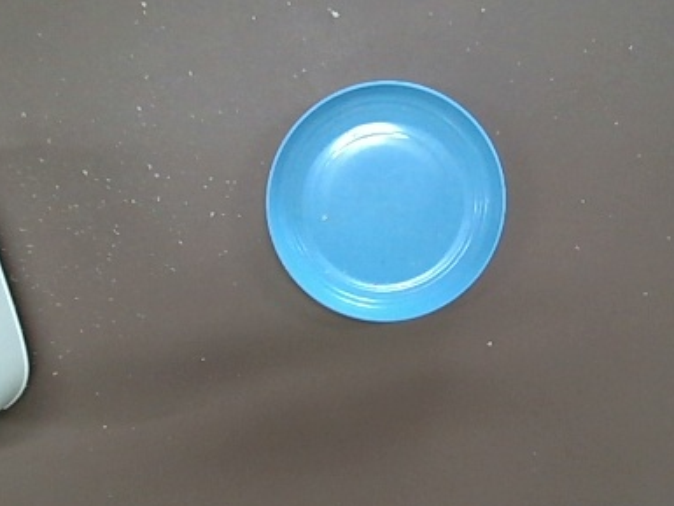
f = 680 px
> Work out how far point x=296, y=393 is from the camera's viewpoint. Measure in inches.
That's 23.8 in.
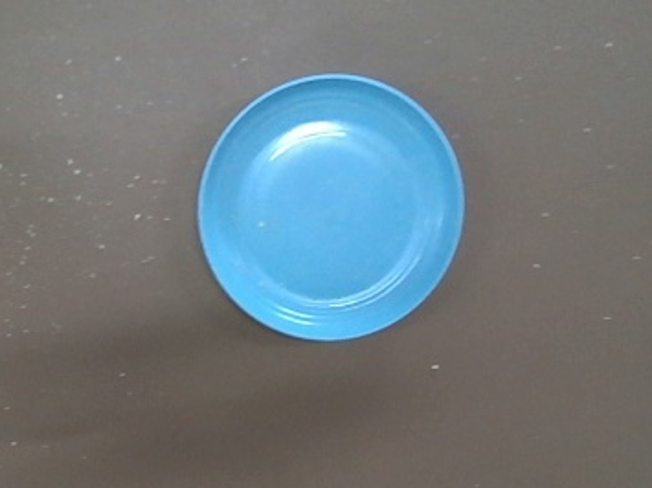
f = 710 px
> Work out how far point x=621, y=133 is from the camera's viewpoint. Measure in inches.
That's 23.3 in.
